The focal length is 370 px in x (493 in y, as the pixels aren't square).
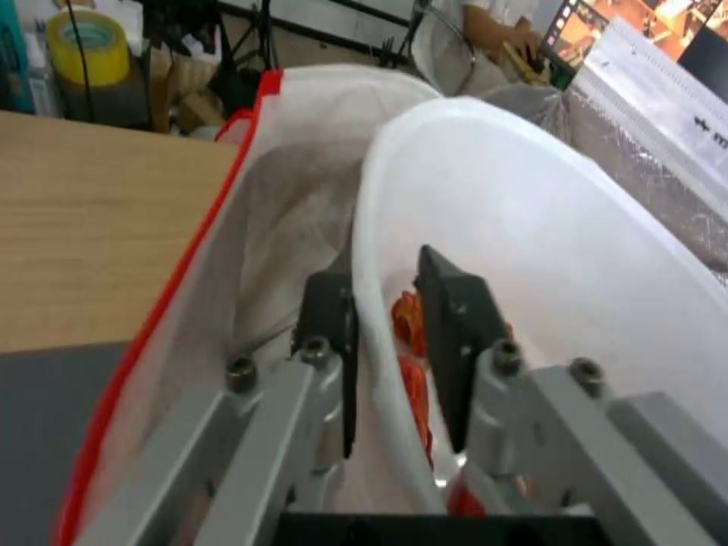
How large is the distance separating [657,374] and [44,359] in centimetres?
46.7

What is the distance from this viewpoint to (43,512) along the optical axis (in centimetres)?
27.7

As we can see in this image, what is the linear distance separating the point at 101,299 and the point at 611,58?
1.501 feet

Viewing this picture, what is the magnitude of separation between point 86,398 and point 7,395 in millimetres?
55

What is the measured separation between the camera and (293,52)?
2.499 m

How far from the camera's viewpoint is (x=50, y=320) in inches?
13.62

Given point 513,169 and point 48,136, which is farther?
point 48,136

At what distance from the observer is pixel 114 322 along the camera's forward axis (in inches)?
14.44

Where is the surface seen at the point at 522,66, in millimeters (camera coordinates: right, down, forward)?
(575, -569, 1359)

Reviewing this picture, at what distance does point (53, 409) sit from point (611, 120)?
1.482 ft

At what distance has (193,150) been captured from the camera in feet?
1.739

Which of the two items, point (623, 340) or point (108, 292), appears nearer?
point (623, 340)

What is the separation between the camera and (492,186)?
210 mm

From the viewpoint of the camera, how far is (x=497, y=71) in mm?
1619

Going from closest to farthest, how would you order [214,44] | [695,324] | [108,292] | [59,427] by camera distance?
[695,324]
[59,427]
[108,292]
[214,44]

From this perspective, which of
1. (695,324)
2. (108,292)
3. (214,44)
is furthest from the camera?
(214,44)

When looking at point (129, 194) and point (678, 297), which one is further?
point (129, 194)

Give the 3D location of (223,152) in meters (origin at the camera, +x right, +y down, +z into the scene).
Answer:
(-0.213, -0.134, 0.550)

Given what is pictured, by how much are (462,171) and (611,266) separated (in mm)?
100

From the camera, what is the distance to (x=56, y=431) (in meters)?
0.305

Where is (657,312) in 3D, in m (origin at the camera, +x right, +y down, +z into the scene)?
(0.164, 0.017, 0.207)

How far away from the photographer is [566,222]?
8.51 inches

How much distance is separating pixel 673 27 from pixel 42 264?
56.66 inches
